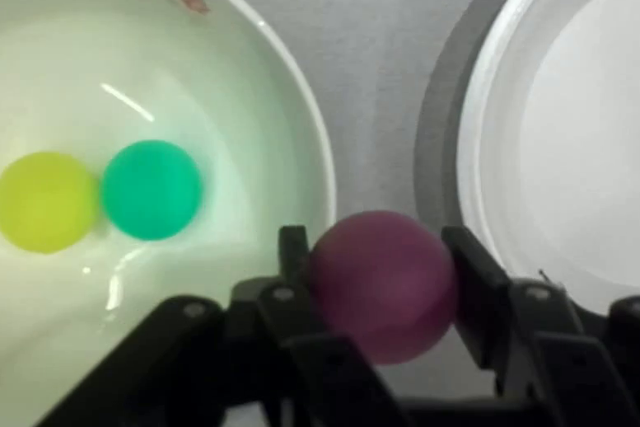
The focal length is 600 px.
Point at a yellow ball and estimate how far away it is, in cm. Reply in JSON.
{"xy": [44, 202], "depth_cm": 23.5}
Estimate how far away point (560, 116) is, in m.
0.274
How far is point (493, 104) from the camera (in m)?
0.257
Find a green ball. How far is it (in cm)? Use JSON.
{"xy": [151, 189], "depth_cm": 23.2}
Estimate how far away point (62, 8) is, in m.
0.230
